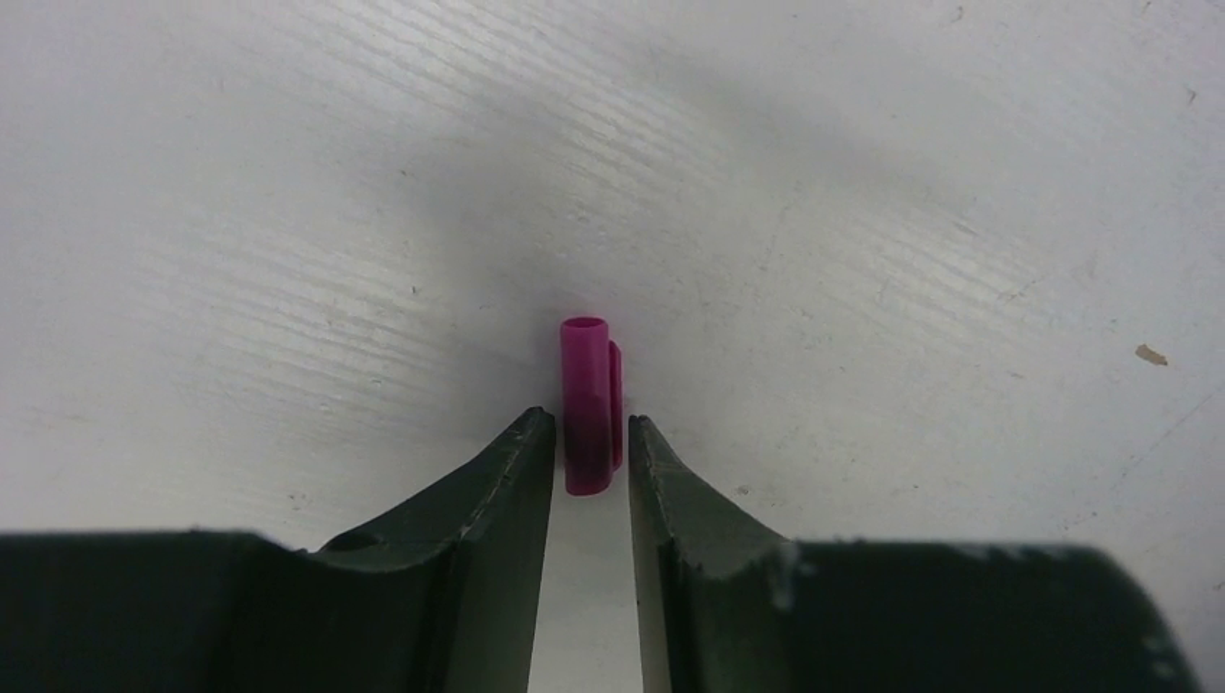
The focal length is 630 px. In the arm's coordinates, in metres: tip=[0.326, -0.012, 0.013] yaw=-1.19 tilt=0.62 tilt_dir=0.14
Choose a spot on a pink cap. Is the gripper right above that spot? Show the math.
Pink cap: pixel (588, 352)
Where the gripper would land: (587, 425)
Offset right in the image ~ -0.001 m
Offset up in the image ~ 0.020 m
Image right, in the arm's axes = (cos(yaw), sin(yaw)) = (cos(-1.19), sin(-1.19)) = (0.372, -0.928)
Image up, in the arm's axes = (-sin(yaw), cos(yaw)) = (0.928, 0.372)
Move = offset right * image right + offset up * image up = -0.001 * (0.372, -0.928) + 0.020 * (0.928, 0.372) = (0.018, 0.008) m
Goal = tip + move = (0.326, -0.012) + (0.018, 0.008) = (0.344, -0.004) m
Distance to move = sqrt(0.018**2 + 0.008**2) = 0.01970 m
Lined up (within 0.02 m)? 0.01970 < 0.02, so yes
